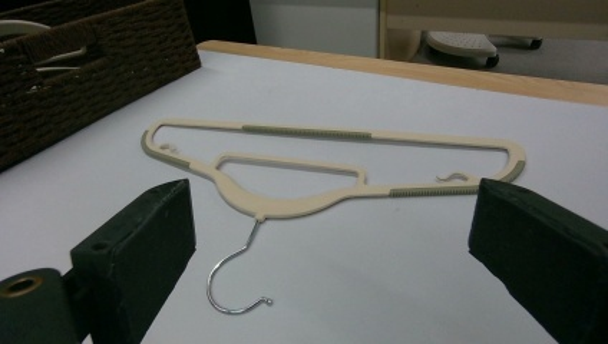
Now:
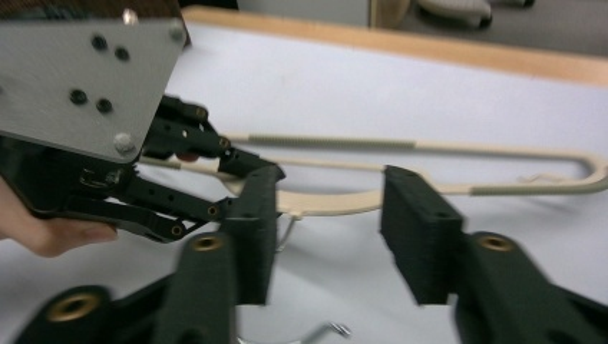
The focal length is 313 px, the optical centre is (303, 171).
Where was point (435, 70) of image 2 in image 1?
[398, 83]
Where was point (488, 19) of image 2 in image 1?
[494, 58]
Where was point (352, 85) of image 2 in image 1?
[325, 94]
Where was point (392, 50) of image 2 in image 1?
[369, 70]
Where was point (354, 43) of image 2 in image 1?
[339, 65]
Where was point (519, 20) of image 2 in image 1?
[525, 59]
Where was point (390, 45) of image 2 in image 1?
[369, 66]
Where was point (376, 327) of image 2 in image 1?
[303, 265]
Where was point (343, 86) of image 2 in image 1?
[318, 95]
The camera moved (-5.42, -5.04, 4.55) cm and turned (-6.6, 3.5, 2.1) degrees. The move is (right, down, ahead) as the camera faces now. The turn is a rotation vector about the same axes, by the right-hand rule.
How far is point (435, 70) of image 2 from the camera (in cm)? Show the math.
Match in image 1: (398, 83)
Lens distortion: small
Corrected for the turn = (398, 83) rotated by (6.6, -3.5, -2.1) degrees = (377, 41)
Parallax in x = 377 - 435 = -58 px
Pixels from centre = 377 - 303 = 74 px
Depth = (focal length * move right - pixels from centre * move ahead) / parallax = (313 * (-5.42) - 74 * 4.55) / (-58) = (-1696.46 - 336.7) / (-58) = -2033.16 / (-58) = 35.1 cm
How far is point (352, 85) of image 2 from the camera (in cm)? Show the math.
Match in image 1: (325, 94)
Lens distortion: small
Corrected for the turn = (325, 94) rotated by (6.6, -3.5, -2.1) degrees = (303, 54)
Parallax in x = 303 - 352 = -49 px
Pixels from centre = 303 - 303 = 0 px
Depth = (focal length * move right - pixels from centre * move ahead) / parallax = (313 * (-5.42) - 0 * 4.55) / (-49) = (-1696.46 - 0) / (-49) = -1696.46 / (-49) = 34.6 cm
